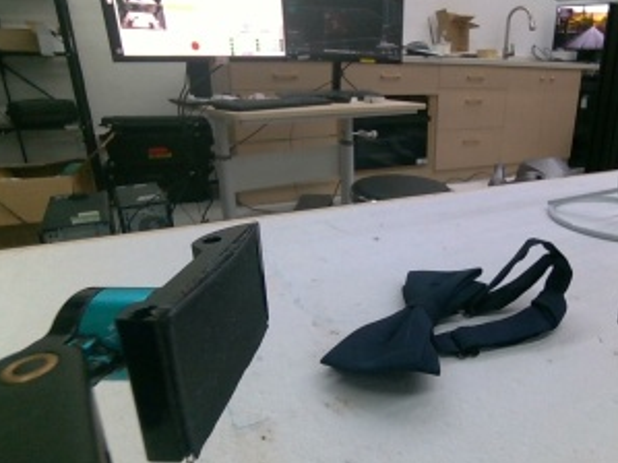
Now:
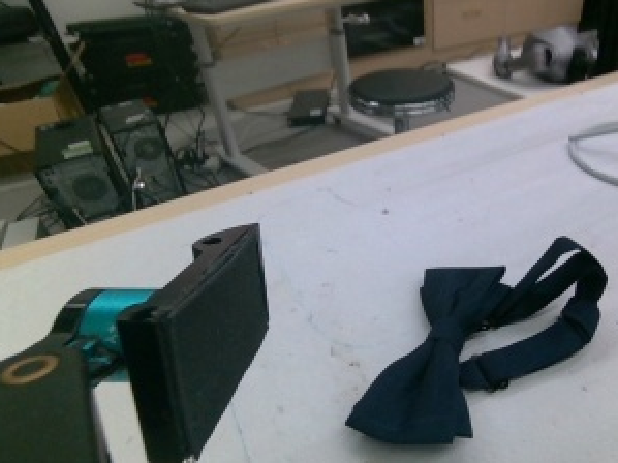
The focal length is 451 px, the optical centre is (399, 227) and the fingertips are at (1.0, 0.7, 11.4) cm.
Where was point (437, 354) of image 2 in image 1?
[411, 315]
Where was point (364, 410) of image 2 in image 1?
[339, 351]
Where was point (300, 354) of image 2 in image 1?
[283, 323]
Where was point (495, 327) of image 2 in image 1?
[469, 315]
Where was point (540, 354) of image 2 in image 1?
[509, 331]
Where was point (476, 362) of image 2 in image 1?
[449, 335]
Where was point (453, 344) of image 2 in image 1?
[427, 310]
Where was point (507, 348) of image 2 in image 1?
[479, 326]
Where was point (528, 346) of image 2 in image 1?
[498, 325]
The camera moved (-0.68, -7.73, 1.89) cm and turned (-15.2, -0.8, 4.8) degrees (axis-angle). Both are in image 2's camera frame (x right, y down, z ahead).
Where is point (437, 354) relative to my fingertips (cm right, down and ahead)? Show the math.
In image 1: (411, 315)
Lens distortion: small
Without the rotation = (411, 315) rotated by (15.2, 0.8, -4.8) degrees = (419, 193)
Shift in y = 193 - 354 = -161 px
Pixels from centre = 193 - 227 = -34 px
Depth = (focal length * move down - pixels from centre * move ahead) / shift = (451 * (-7.73) - (-34) * 1.89) / (-161) = (-3486.23 - (-64.26)) / (-161) = -3421.97 / (-161) = 21.3 cm
Right of the camera = (x - centre x) * depth / focal length = (437 - 399) * 21.3 / 451 = 1.8 cm
Down from the camera = (y - centre y) * depth / focal length = (354 - 227) * 21.3 / 451 = 6.0 cm
Offset = (right, down, depth) - fingertips = (1.8, 6.0, 21.3) - (1.0, 0.7, 11.4) = (0.8, 5.3, 9.9) cm
Between the fingers? no
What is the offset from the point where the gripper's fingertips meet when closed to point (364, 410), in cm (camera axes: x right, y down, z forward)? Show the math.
In image 1: (339, 351)
Lens distortion: small
Without the rotation = (339, 351) rotated by (15.2, 0.8, -4.8) degrees = (353, 232)
Shift in y = 232 - 410 = -178 px
Pixels from centre = 232 - 227 = 5 px
Depth = (focal length * move down - pixels from centre * move ahead) / shift = (451 * (-7.73) - 5 * 1.89) / (-178) = (-3486.23 - 9.45) / (-178) = -3495.68 / (-178) = 19.6 cm
Right of the camera = (x - centre x) * depth / focal length = (364 - 399) * 19.6 / 451 = -1.5 cm
Down from the camera = (y - centre y) * depth / focal length = (410 - 227) * 19.6 / 451 = 8.0 cm
Offset = (right, down, depth) - fingertips = (-1.5, 8.0, 19.6) - (1.0, 0.7, 11.4) = (-2.5, 7.3, 8.2) cm
Between the fingers? no
